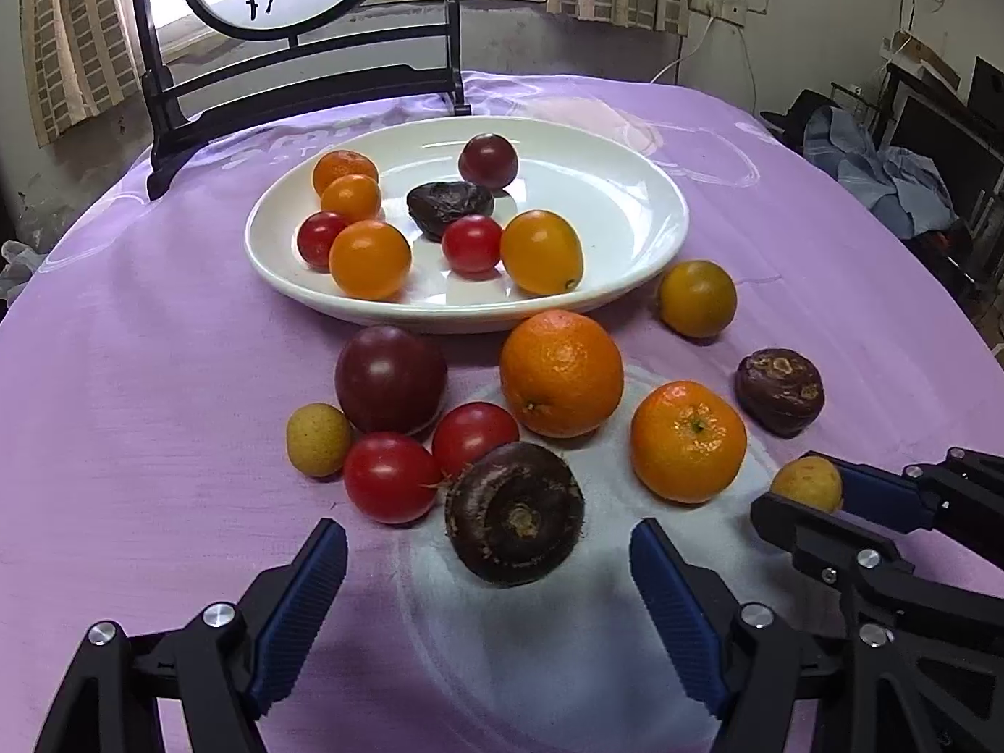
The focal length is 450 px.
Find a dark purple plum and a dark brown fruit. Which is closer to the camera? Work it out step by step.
Dark purple plum: at (389, 379), depth ≈ 14.4 cm
Dark brown fruit: at (514, 512), depth ≈ 12.0 cm
Compare the depths: 12.0 < 14.4
Closer to the camera: dark brown fruit
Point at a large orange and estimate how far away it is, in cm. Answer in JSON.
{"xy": [560, 373], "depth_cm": 14.1}
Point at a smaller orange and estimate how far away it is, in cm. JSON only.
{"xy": [687, 441], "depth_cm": 13.4}
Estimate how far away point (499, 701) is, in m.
0.110
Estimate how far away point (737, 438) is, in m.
0.134
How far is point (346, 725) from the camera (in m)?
0.104
